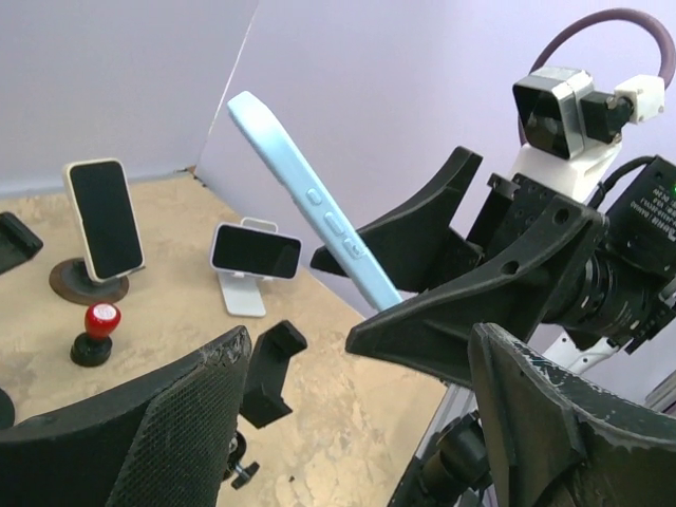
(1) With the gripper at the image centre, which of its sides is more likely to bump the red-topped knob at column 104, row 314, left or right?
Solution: Left
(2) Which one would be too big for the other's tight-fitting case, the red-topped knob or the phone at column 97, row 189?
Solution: The phone
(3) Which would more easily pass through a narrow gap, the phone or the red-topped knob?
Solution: The red-topped knob
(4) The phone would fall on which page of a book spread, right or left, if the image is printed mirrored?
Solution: Right
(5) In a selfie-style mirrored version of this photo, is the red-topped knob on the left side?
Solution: No
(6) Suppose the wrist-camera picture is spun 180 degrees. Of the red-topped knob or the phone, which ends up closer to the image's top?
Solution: The red-topped knob
